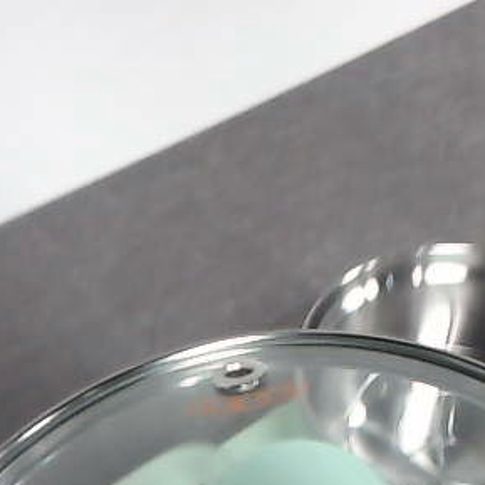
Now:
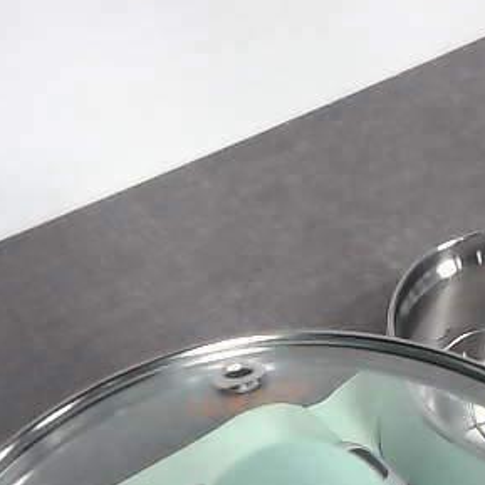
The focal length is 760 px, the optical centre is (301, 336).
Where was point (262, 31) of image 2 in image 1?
[162, 38]
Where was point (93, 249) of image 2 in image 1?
out of view
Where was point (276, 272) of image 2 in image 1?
[189, 296]
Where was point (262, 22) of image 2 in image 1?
[161, 29]
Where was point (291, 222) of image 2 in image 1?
[204, 241]
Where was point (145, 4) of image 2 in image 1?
[28, 14]
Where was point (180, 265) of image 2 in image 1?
[85, 294]
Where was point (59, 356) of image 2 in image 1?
out of view
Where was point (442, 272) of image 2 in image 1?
[354, 300]
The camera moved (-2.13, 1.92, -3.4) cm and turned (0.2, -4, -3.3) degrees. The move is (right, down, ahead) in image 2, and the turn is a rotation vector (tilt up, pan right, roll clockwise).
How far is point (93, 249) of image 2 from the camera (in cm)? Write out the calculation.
Same point in image 1: out of view, so can't triangulate
Depth by eye: about 62.7 cm
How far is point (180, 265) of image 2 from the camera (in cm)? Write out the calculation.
Same point in image 1: (85, 294)
Lens distortion: small
Without the rotation = (85, 294) rotated by (-0.2, 4, 3.3) degrees = (144, 287)
Parallax in x = 144 - 180 = -36 px
Pixels from centre = 144 - 301 = -157 px
Depth = (focal length * move right - pixels from centre * move ahead) / parallax = (760 * (-2.13) - (-157) * (-3.4)) / (-36) = (-1618.8 - 533.8) / (-36) = -2152.6 / (-36) = 59.8 cm
